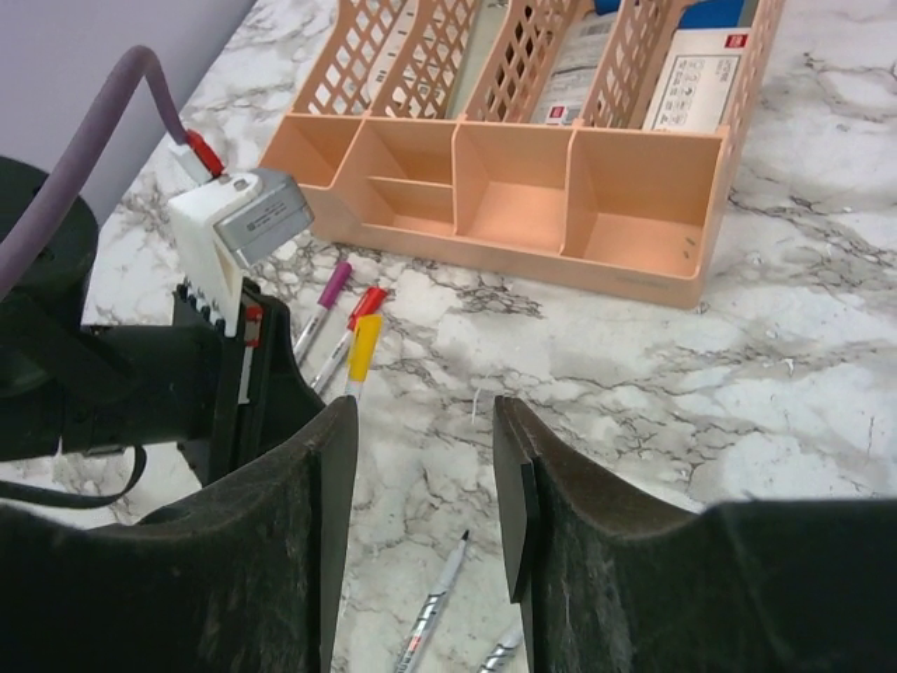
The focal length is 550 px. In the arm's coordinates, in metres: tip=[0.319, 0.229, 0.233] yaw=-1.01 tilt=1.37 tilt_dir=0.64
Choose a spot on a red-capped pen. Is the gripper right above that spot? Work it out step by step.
Red-capped pen: at (367, 300)
Spot straight below the gripper: (572, 520)
Gap right in the image ≈ -0.137 m
Gap up in the image ≈ 0.175 m
Image right, in the arm's axes = (cos(yaw), sin(yaw)) = (cos(-1.01), sin(-1.01)) = (0.532, -0.847)
Image up, in the arm's axes = (-sin(yaw), cos(yaw)) = (0.847, 0.532)
Move = gap right × image right + gap up × image up = -0.137 × (0.532, -0.847) + 0.175 × (0.847, 0.532) = (0.075, 0.209) m
Goal = tip + move = (0.319, 0.229) + (0.075, 0.209) = (0.394, 0.438) m
Distance to move = √(0.075² + 0.209²) = 0.222 m
Lined up (within 0.02 m)? 0.222 ≥ 0.02, so no
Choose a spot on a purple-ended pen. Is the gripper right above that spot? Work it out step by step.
Purple-ended pen: at (334, 288)
Spot straight below the gripper: (572, 520)
Gap right in the image ≈ -0.171 m
Gap up in the image ≈ 0.195 m
Image right, in the arm's axes = (cos(yaw), sin(yaw)) = (cos(-1.01), sin(-1.01)) = (0.532, -0.847)
Image up, in the arm's axes = (-sin(yaw), cos(yaw)) = (0.847, 0.532)
Move = gap right × image right + gap up × image up = -0.171 × (0.532, -0.847) + 0.195 × (0.847, 0.532) = (0.074, 0.249) m
Goal = tip + move = (0.319, 0.229) + (0.074, 0.249) = (0.393, 0.478) m
Distance to move = √(0.074² + 0.249²) = 0.260 m
Lined up (within 0.02 m)? 0.260 ≥ 0.02, so no
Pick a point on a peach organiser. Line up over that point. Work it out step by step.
Peach organiser: at (491, 196)
Spot straight below the gripper: (572, 520)
Gap right in the image ≈ -0.026 m
Gap up in the image ≈ 0.225 m
Image right, in the arm's axes = (cos(yaw), sin(yaw)) = (cos(-1.01), sin(-1.01)) = (0.532, -0.847)
Image up, in the arm's axes = (-sin(yaw), cos(yaw)) = (0.847, 0.532)
Move = gap right × image right + gap up × image up = -0.026 × (0.532, -0.847) + 0.225 × (0.847, 0.532) = (0.177, 0.142) m
Goal = tip + move = (0.319, 0.229) + (0.177, 0.142) = (0.496, 0.371) m
Distance to move = √(0.177² + 0.142²) = 0.227 m
Lined up before moving (within 0.02 m)? 0.227 ≥ 0.02, so no
